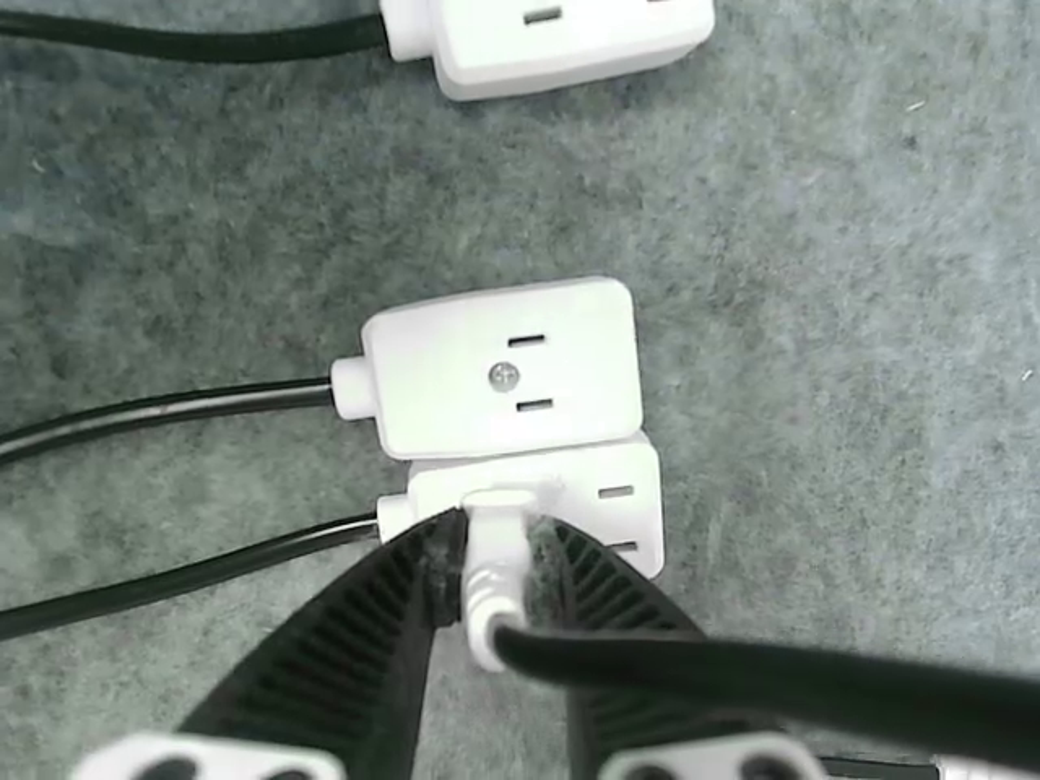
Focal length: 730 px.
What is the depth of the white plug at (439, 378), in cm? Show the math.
Real size ≈ 6.4 cm
Edges: (333, 392), (636, 354)
Size in the image = √((636 - 333)² + (392 - 354)²) = 305 px
Depth = focal length · real size / size in the image = 730 · 6.4 / 305 = 15.3 cm
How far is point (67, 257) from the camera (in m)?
0.152
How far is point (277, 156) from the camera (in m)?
0.154
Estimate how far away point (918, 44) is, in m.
0.167
